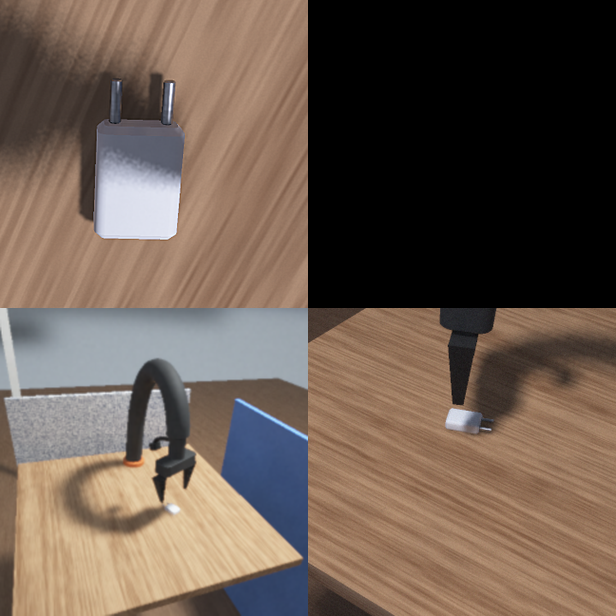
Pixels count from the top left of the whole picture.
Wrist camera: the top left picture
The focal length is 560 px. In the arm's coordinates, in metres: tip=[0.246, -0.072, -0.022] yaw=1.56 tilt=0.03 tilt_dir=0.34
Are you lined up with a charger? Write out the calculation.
Charger: pixel (138, 171)
Where the gripper would land: (119, 199)
Gap right in the image ≈ 0.007 m
Gap up in the image ≈ 0.010 m
Image right, in the arm's axes = (cos(yaw), sin(yaw)) = (cos(1.56), sin(1.56)) = (0.011, 1.000)
Image up, in the arm's axes = (-sin(yaw), cos(yaw)) = (-1.000, 0.011)
Move = gap right * image right + gap up * image up = 0.007 * (0.011, 1.000) + 0.010 * (-1.000, 0.011) = (-0.010, 0.007) m
New position = tip + move = (0.246, -0.072) + (-0.010, 0.007) = (0.236, -0.065) m
Distance to move = sqrt((-0.010)^2 + 0.007^2) = 0.012 m
Lined up (within 0.02 m)? 0.012 < 0.02, so yes
